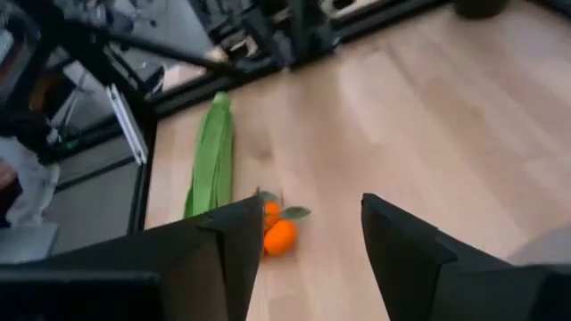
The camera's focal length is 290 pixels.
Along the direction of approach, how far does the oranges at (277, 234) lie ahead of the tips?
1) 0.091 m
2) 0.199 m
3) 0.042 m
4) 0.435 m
2
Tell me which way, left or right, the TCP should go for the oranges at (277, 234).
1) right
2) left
2
